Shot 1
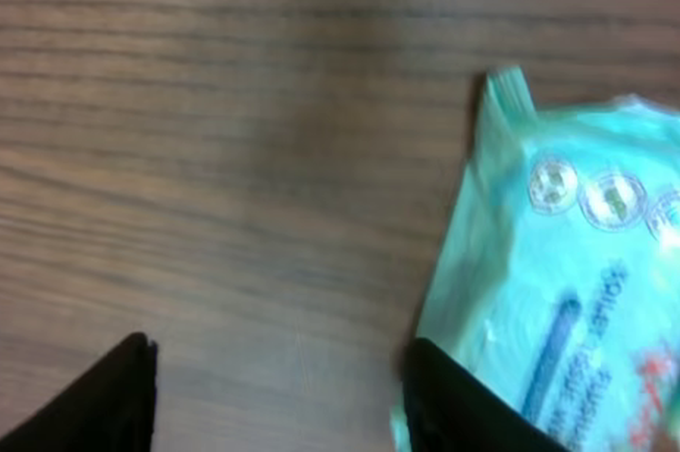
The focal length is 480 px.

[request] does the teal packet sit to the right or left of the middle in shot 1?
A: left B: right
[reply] B: right
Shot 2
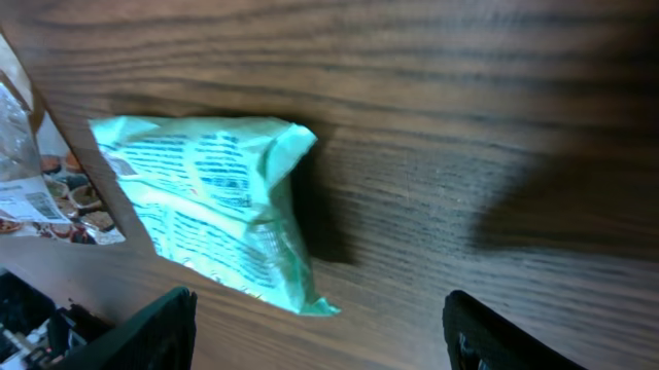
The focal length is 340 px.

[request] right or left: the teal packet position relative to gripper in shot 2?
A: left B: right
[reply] A: left
